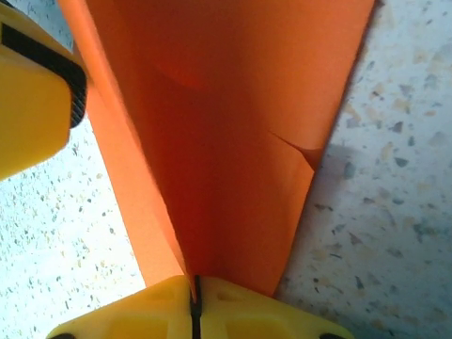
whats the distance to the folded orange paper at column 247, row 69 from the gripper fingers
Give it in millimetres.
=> 57 mm
